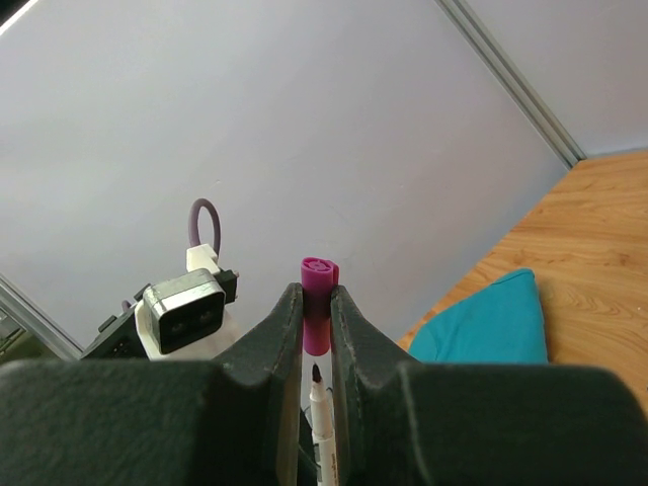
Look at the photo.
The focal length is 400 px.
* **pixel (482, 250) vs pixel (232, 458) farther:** Pixel (482, 250).
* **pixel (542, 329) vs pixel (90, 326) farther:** Pixel (90, 326).
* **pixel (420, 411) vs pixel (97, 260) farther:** Pixel (97, 260).
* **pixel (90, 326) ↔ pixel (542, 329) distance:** 78 cm.
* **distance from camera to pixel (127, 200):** 75 cm.
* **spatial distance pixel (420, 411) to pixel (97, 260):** 84 cm.
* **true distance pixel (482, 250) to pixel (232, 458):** 88 cm.
